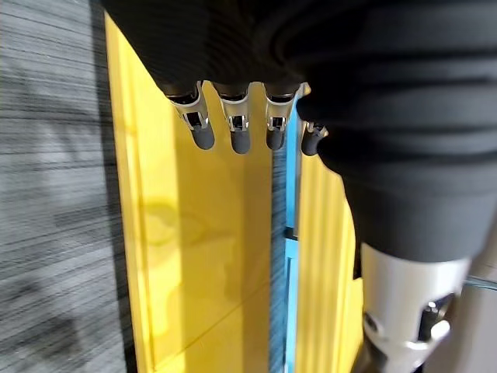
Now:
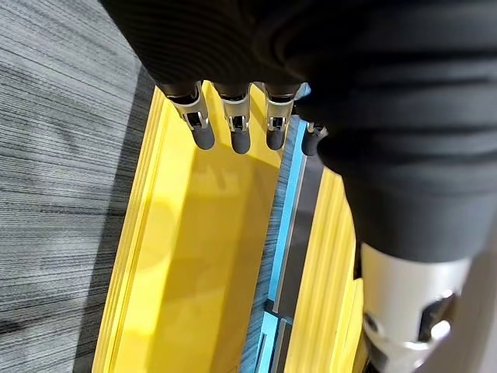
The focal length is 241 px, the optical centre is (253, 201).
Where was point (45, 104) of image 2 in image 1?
out of view
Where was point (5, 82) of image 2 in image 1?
out of view
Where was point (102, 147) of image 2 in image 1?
[73, 94]
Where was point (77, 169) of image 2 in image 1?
[55, 122]
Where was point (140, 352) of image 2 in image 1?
[171, 281]
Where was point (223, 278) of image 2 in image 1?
[235, 209]
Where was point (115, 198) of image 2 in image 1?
[106, 149]
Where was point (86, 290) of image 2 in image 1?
[108, 241]
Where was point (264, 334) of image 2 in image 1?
[289, 258]
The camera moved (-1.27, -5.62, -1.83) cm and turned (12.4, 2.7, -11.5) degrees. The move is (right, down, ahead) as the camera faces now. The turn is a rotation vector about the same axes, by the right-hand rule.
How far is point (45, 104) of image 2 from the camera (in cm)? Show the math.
Match in image 1: out of view, so can't triangulate
Depth ≈ 42.3 cm
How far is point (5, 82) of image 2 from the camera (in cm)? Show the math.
Match in image 1: out of view, so can't triangulate
Depth ≈ 37.6 cm
